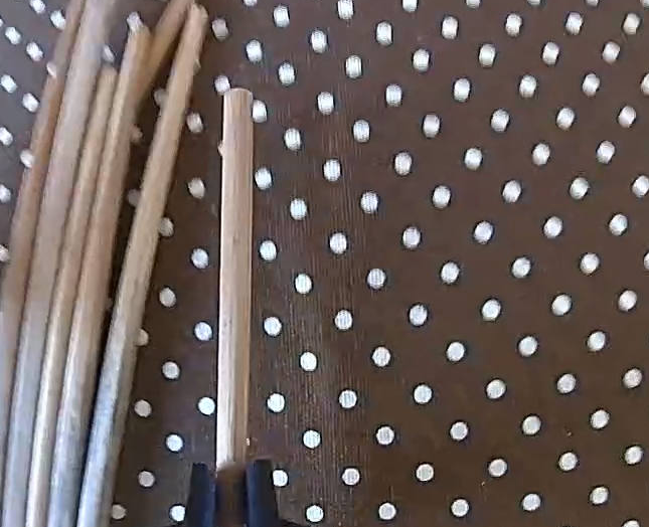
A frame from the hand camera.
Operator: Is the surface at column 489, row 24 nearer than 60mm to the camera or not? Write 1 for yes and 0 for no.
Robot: 0
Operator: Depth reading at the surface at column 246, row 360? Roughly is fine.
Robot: approximately 115mm
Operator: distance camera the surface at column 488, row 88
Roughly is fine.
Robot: approximately 117mm
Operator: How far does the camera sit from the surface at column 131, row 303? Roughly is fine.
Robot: approximately 121mm
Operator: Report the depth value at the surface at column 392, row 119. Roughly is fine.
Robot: approximately 118mm
